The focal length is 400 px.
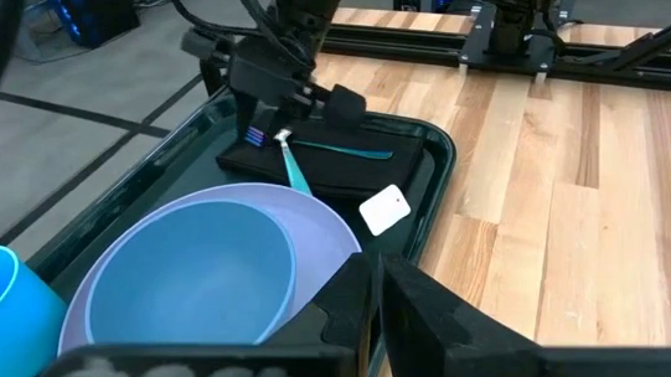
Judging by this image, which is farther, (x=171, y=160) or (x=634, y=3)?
(x=634, y=3)

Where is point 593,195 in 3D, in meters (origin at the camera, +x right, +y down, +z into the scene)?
(0.264, 0.007, 0.405)

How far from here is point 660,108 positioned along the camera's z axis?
0.493m

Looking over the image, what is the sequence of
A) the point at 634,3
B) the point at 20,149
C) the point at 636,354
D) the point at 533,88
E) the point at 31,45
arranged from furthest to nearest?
the point at 31,45
the point at 634,3
the point at 20,149
the point at 533,88
the point at 636,354

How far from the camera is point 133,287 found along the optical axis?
0.319 meters

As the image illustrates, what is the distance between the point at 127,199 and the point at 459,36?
54.0 centimetres

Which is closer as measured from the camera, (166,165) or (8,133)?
(166,165)

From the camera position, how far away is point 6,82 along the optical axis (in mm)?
2713

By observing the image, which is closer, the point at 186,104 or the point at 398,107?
the point at 398,107

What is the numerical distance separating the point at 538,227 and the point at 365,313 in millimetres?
366

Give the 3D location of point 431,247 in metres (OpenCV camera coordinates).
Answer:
(0.091, 0.056, 0.381)

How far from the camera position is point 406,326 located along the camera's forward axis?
0.076 meters

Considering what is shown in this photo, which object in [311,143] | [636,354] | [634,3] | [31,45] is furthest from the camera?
[31,45]

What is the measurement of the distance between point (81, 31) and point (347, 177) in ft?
10.642

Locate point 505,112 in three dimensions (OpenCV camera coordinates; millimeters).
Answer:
(220, -99, 519)

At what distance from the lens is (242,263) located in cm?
36.0

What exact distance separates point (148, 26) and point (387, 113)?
3.299 m

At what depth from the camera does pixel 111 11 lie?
299.4 cm

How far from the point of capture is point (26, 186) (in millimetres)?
1905

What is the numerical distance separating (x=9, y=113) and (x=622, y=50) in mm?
3016

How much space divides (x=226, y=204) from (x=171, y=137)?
0.771 feet

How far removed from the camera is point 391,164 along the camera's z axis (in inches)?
17.94

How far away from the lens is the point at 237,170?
491mm
